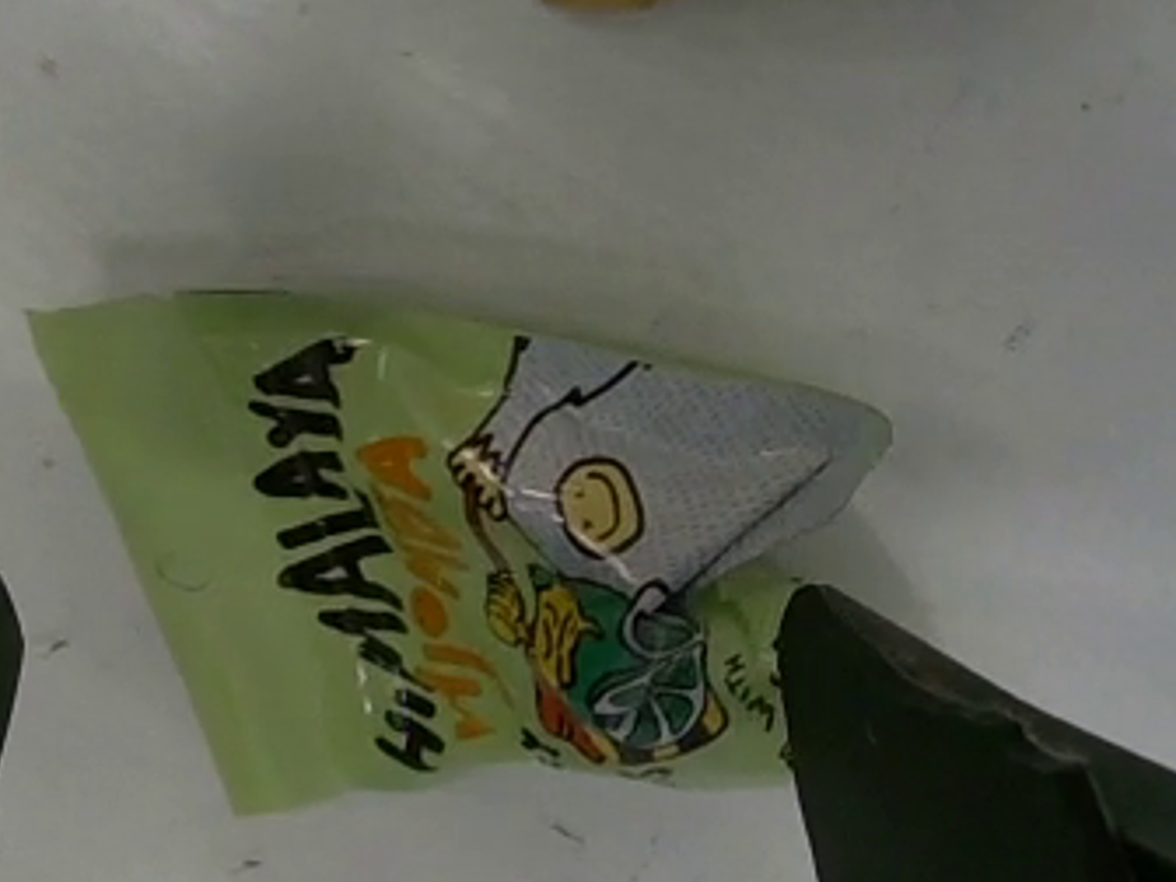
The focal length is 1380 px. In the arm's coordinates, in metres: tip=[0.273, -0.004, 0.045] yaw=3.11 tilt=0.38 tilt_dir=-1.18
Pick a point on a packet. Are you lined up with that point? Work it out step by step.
Packet: at (432, 544)
Going straight down, the gripper lands at: (424, 520)
Offset right in the image ≈ 0.001 m
Offset up in the image ≈ -0.005 m
Image right, in the arm's axes = (cos(yaw), sin(yaw)) = (cos(3.11), sin(3.11)) = (-1.000, 0.032)
Image up, in the arm's axes = (-sin(yaw), cos(yaw)) = (-0.032, -1.000)
Move = offset right × image right + offset up × image up = 0.001 × (-1.000, 0.032) + (-0.005) × (-0.032, -1.000) = (-0.001, 0.005) m
Goal = tip + move = (0.273, -0.004) + (-0.001, 0.005) = (0.272, 0.001) m
Length of the move = √((-0.001)² + 0.005²) = 0.005 m
Lined up (within 0.02 m)? 0.005 < 0.02, so yes
